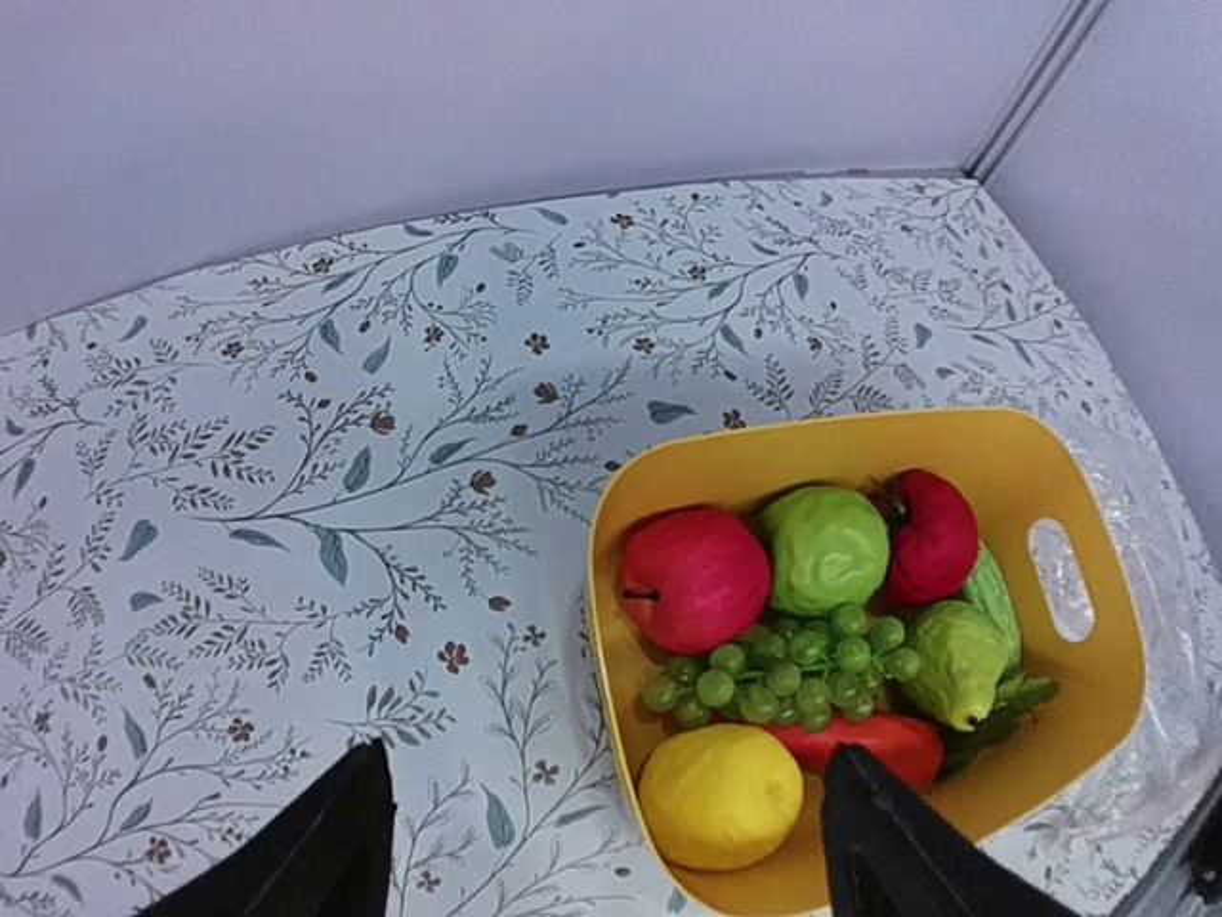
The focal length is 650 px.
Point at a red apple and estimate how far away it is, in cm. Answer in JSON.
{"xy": [694, 572], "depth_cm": 30.1}
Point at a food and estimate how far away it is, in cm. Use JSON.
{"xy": [825, 533], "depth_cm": 32.0}
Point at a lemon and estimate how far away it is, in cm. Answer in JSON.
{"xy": [718, 793], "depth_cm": 25.5}
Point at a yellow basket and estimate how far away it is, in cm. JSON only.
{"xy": [1012, 467], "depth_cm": 35.3}
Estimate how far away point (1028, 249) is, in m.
0.62
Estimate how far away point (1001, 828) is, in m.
0.22
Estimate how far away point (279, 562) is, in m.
0.34
